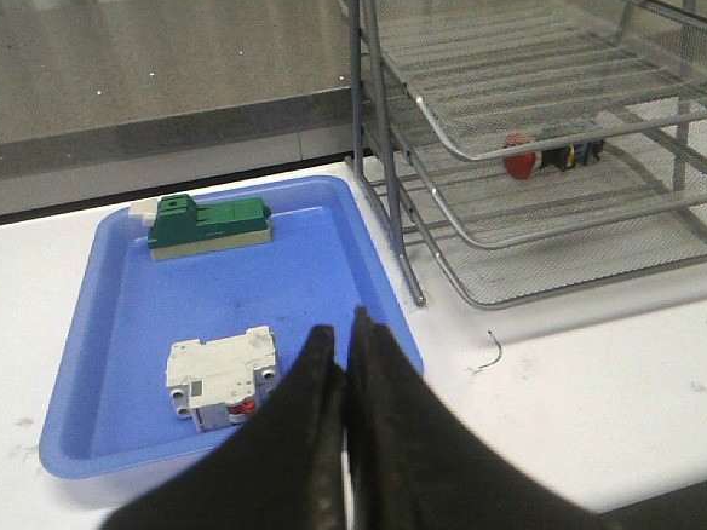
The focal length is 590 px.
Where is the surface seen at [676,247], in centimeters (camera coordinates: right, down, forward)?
(29.7, -1.7, 55.1)

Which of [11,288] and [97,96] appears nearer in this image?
[11,288]

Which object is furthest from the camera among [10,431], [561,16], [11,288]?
[561,16]

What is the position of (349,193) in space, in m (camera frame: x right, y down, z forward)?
(-0.004, -0.076, 0.622)

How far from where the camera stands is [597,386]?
0.43 metres

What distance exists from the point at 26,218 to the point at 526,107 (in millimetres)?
568

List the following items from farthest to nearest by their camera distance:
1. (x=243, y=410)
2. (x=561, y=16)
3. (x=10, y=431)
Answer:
(x=561, y=16), (x=10, y=431), (x=243, y=410)

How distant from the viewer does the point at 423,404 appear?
0.09m

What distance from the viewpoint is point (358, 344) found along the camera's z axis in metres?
0.11

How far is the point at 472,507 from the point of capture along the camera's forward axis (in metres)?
0.06

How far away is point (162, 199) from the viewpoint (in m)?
0.60

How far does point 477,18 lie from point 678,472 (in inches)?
19.36

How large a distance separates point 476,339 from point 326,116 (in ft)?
1.15

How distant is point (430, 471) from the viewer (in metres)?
0.07

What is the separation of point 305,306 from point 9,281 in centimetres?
30.8

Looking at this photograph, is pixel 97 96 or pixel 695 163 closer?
pixel 695 163

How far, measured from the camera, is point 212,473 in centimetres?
6.9

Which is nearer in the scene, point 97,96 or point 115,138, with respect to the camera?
point 115,138

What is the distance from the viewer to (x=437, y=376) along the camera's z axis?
45.4 cm

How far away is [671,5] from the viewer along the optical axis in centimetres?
51.9

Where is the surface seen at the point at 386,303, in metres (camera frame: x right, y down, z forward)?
(0.027, 0.031, 0.479)

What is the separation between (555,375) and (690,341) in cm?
11.2

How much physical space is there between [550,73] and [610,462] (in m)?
0.32
